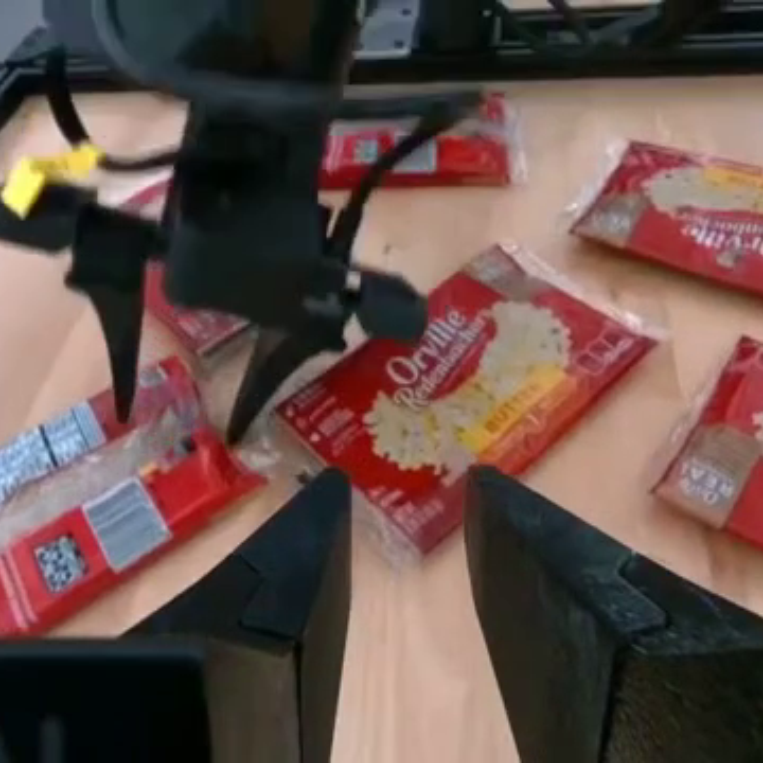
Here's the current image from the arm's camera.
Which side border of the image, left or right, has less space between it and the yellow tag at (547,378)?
right
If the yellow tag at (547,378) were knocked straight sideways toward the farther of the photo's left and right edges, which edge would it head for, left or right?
left
